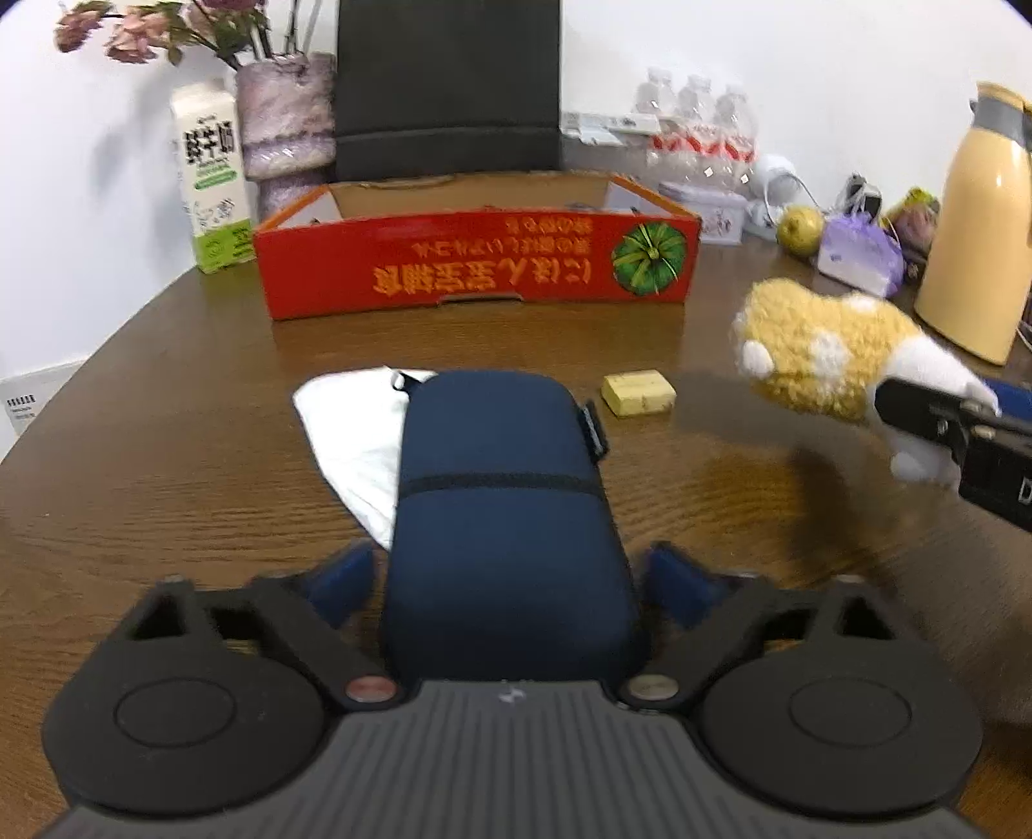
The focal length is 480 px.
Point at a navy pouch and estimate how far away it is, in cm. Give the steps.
Location: (502, 517)
Edges: (392, 530), (615, 524)
Apparent span = sqrt((615 - 392)^2 + (530 - 524)^2) = 223 px
Physical span: about 6.7 cm
Distance = focal length * physical span / apparent span = 480 * 6.7 / 223 = 14.4 cm
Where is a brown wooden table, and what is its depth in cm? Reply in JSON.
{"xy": [162, 419], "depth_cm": 23.0}
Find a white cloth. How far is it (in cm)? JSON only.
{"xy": [351, 439], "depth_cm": 19.0}
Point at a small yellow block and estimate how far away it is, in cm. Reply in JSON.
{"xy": [638, 392], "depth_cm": 22.7}
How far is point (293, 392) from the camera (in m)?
0.25
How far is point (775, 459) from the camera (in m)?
0.21
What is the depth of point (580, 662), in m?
0.11
